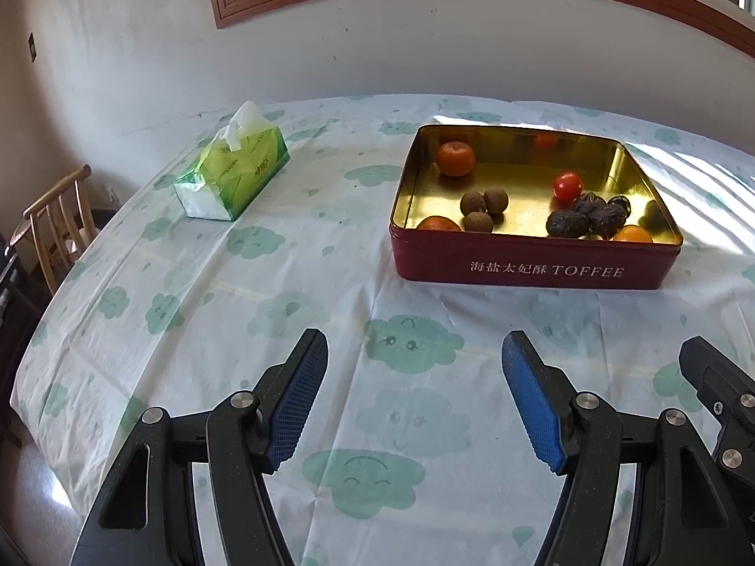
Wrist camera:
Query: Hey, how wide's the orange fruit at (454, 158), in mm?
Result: roughly 43mm
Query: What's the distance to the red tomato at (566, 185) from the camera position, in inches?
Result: roughly 12in
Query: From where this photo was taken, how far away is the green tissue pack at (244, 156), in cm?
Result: roughly 34cm
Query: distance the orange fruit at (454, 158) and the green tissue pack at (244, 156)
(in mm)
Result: roughly 242mm
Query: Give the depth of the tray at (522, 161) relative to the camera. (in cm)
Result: roughly 36cm
